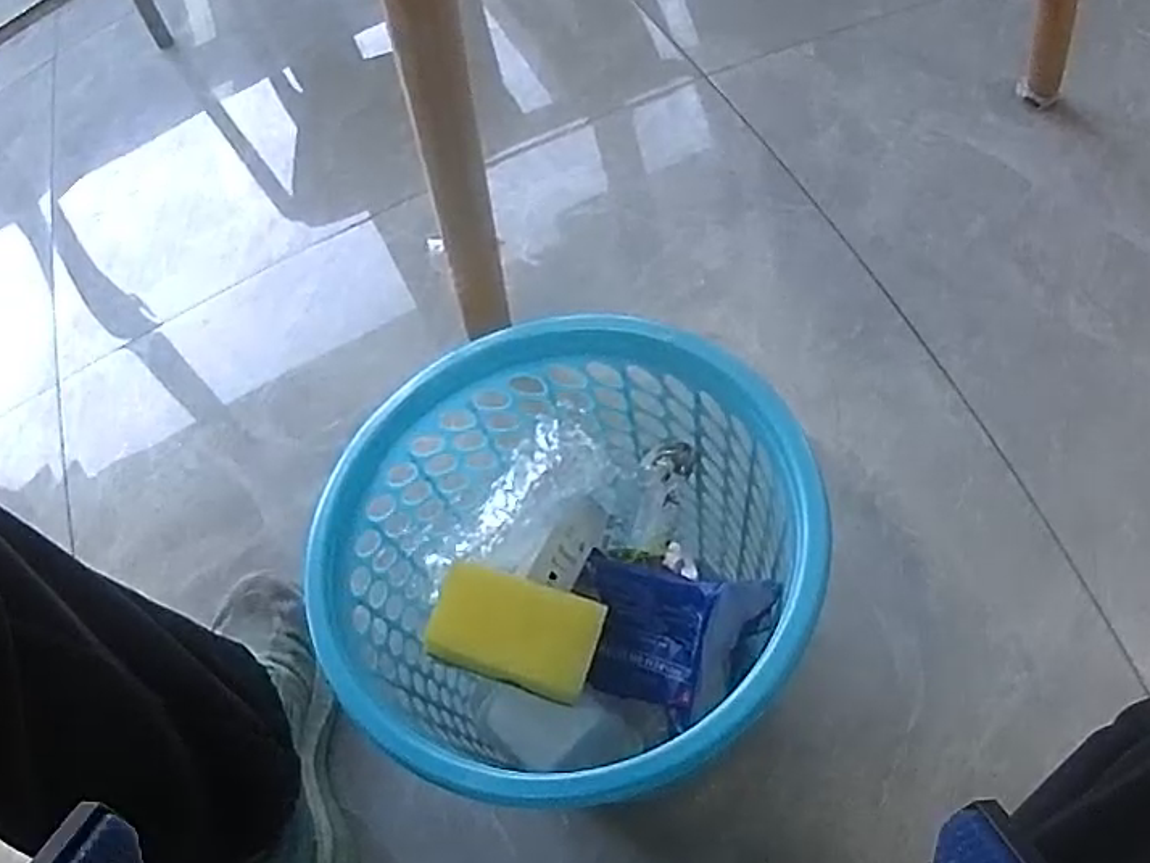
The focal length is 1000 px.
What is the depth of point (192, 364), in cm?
94.3
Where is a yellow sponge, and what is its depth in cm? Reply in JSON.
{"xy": [504, 628], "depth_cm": 53.3}
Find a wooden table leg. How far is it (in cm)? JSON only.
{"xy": [432, 76], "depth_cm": 54.6}
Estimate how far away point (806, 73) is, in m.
0.934
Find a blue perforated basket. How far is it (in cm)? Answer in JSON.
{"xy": [638, 380], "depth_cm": 56.1}
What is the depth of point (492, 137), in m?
0.986
